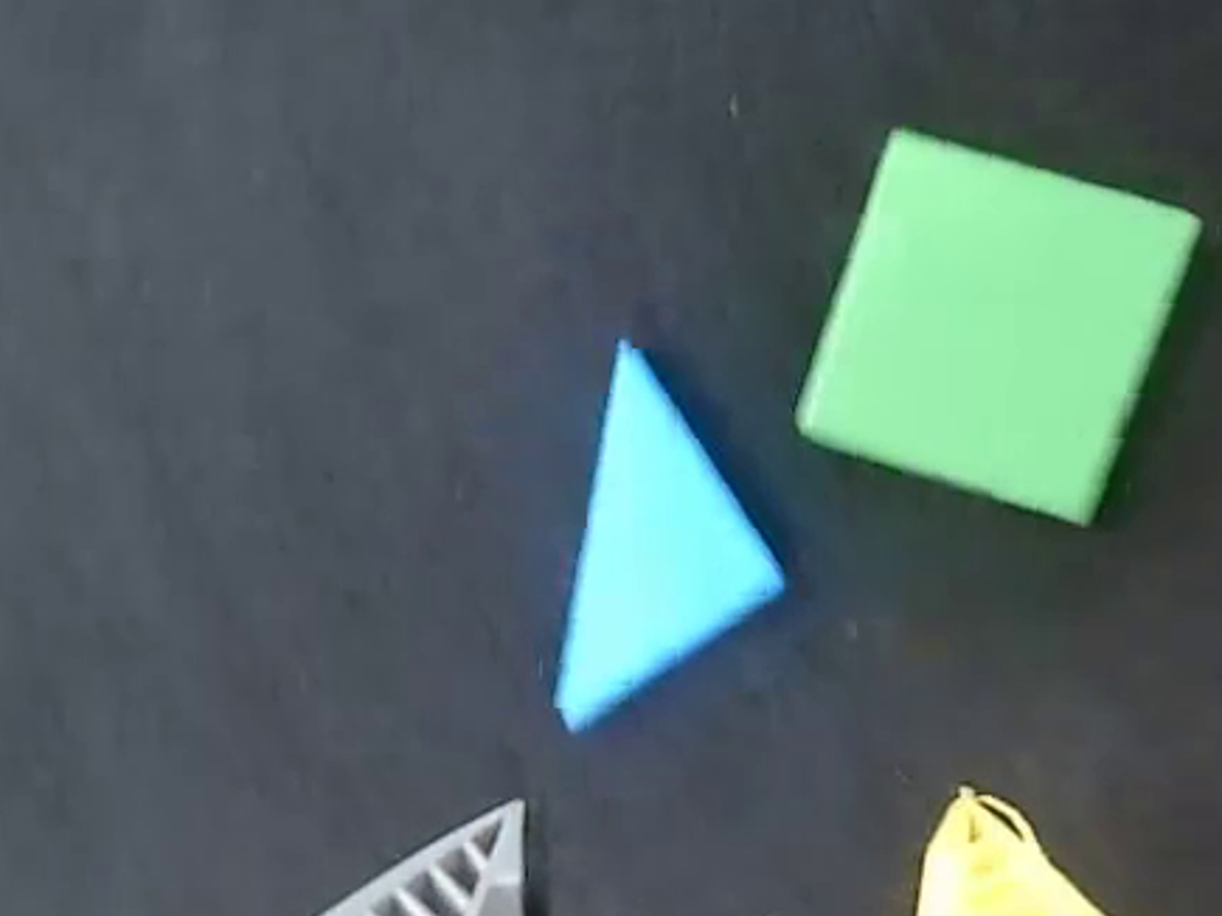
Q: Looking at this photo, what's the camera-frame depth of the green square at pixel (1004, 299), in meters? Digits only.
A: 0.140
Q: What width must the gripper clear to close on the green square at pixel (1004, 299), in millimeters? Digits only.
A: 34
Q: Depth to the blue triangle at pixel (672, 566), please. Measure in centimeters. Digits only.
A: 15.5
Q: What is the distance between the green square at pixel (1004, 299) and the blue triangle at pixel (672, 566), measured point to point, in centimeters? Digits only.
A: 4.8
